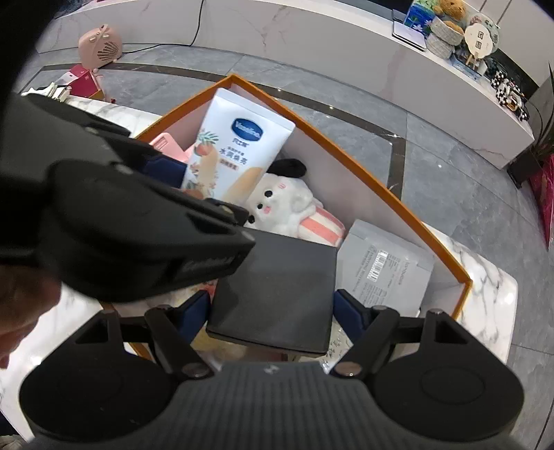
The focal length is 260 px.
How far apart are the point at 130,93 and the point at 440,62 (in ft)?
4.19

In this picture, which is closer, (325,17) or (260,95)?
(260,95)

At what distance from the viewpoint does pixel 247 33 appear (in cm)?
87.2

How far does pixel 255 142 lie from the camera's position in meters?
0.16

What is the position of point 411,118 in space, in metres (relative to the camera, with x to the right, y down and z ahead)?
(0.610, -0.506, 0.943)

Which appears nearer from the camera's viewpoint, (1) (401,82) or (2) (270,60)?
(1) (401,82)

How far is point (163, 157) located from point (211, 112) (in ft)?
0.14

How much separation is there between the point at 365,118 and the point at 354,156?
0.22 m

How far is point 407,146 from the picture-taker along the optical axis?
87.8 cm

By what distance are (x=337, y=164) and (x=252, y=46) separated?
3.524 ft

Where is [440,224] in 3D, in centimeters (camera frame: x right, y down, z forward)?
(58.6, -3.1, 77.5)

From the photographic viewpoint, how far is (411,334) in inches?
3.17

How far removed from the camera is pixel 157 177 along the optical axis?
15.3 cm

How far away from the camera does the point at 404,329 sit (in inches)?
3.17

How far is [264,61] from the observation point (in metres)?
0.98

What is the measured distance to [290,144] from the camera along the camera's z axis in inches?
9.09

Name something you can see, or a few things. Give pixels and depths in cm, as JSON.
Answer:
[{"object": "orange box", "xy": [381, 187], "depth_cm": 18.6}, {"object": "red carton", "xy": [85, 81], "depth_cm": 52.5}, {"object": "light grey carton", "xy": [384, 267], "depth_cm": 19.3}, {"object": "white plush toy", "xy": [280, 204], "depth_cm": 22.2}, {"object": "pink heater", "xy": [100, 43], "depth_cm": 80.0}, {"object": "dark grey box", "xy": [277, 293], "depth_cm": 12.6}]

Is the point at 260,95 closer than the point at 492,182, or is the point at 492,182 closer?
the point at 260,95
